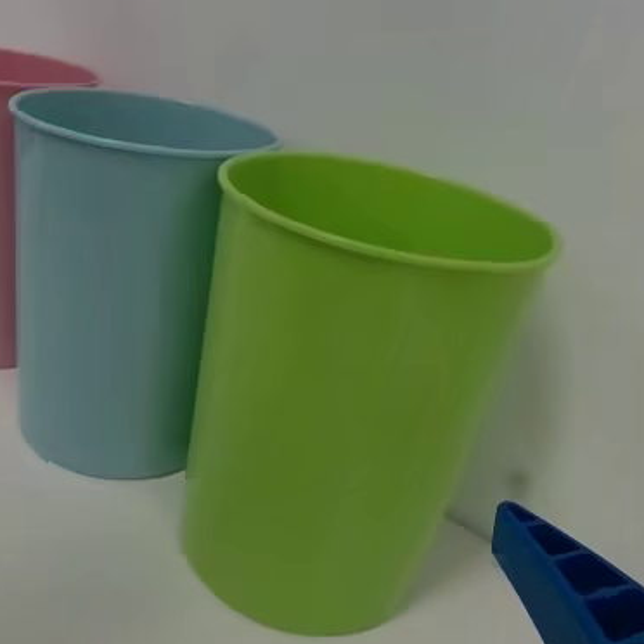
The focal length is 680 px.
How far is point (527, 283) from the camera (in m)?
0.281
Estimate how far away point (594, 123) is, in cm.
35.0
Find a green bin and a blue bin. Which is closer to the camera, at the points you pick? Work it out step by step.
Green bin: at (355, 393), depth ~ 29.3 cm
Blue bin: at (113, 283), depth ~ 38.4 cm
Comparison: 29.3 < 38.4
Closer to the camera: green bin
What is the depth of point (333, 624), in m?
0.361
